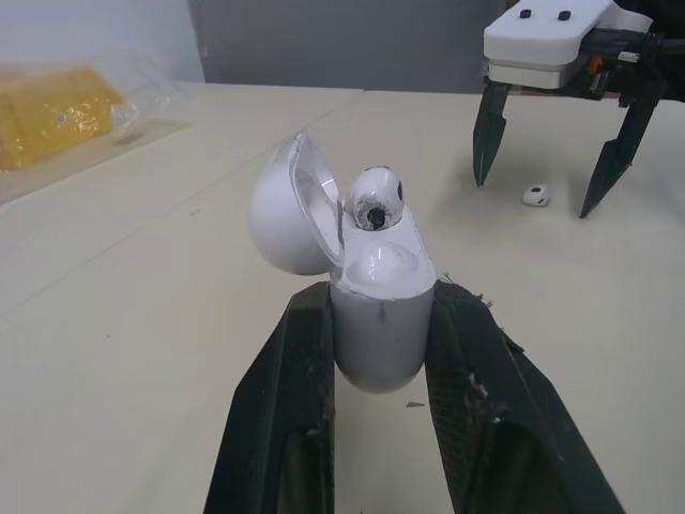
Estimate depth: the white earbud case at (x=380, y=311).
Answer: 7.5 centimeters
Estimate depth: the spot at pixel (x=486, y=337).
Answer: 6.9 centimeters
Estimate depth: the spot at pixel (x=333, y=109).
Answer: 56.1 centimeters
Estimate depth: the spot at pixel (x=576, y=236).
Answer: 27.5 centimeters
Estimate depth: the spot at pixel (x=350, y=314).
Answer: 7.8 centimeters
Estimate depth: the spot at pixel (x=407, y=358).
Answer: 8.2 centimeters
